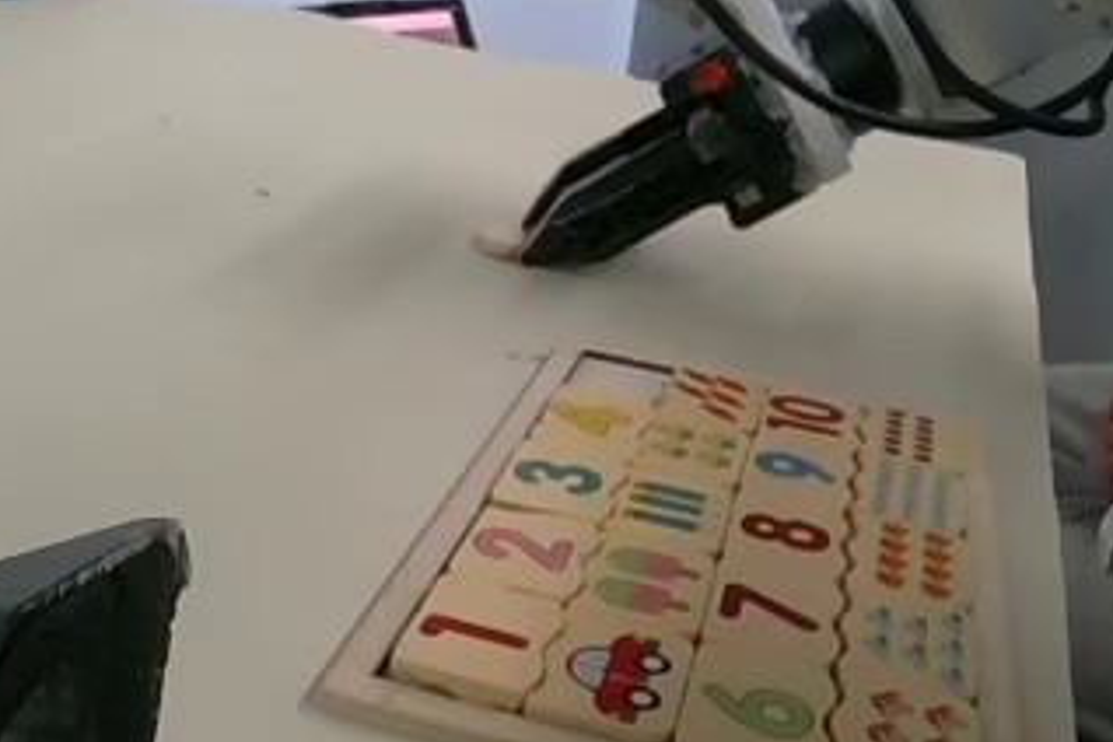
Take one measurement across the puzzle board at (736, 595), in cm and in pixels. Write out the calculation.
True size: about 13.1 cm
Edge pixels: (434, 518), (1007, 664)
Size in the image = sqrt((1007 - 434)^2 + (664 - 518)^2) = 591 px
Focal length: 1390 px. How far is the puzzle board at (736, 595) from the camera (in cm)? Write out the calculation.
Depth = focal length * true size / size in the image = 1390 * 13.1 / 591 = 30.8 cm
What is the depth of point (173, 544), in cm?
9.6
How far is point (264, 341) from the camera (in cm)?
41.6
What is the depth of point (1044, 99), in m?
0.475
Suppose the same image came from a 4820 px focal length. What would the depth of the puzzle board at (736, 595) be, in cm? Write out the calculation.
Depth = focal length * true size / size in the image = 4820 * 13.1 / 591 = 106.8 cm
